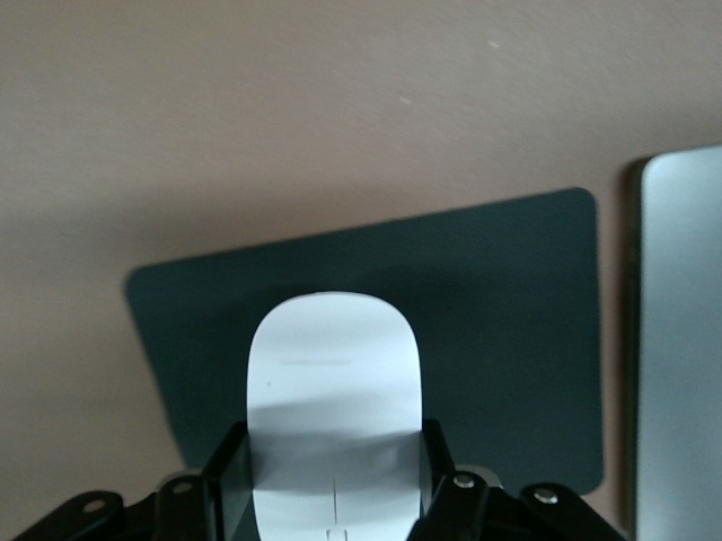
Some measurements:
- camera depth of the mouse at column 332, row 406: 146 millimeters
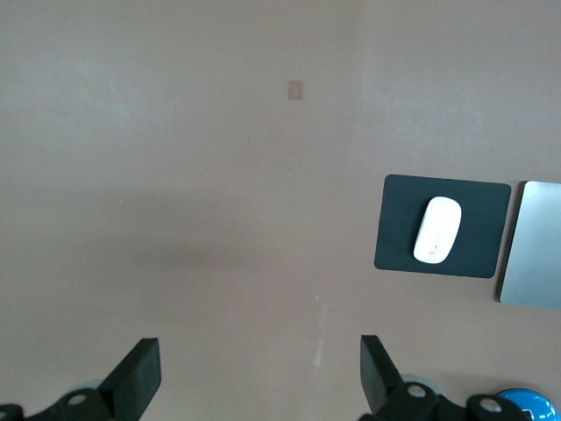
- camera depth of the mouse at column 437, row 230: 543 millimeters
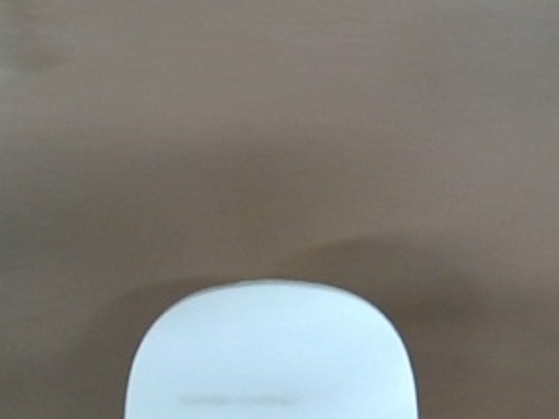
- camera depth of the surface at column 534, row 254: 178 millimeters
